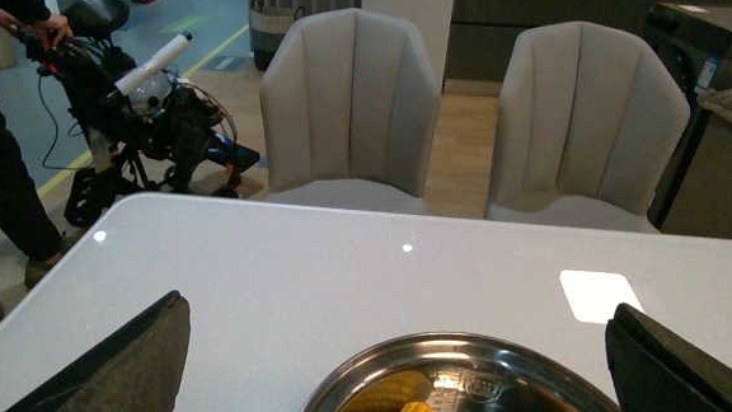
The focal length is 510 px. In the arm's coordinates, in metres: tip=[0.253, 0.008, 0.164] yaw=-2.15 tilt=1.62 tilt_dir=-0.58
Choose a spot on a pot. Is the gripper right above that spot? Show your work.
Pot: pixel (327, 405)
Going straight down, the gripper lands: below the image
Error right in the image ≈ -0.016 m
Error up in the image ≈ 0.162 m
Image right, in the arm's axes = (cos(yaw), sin(yaw)) = (cos(-2.15), sin(-2.15)) = (-0.547, -0.837)
Image up, in the arm's axes = (-sin(yaw), cos(yaw)) = (0.837, -0.547)
Move = error right · image right + error up · image up = -0.016 · (-0.547, -0.837) + 0.162 · (0.837, -0.547) = (0.144, -0.075) m
New position = tip + move = (0.253, 0.008) + (0.144, -0.075) = (0.397, -0.067) m
Length of the move = √(0.144² + (-0.075)²) = 0.162 m
Lined up (within 0.02 m)? 0.162 ≥ 0.02, so no
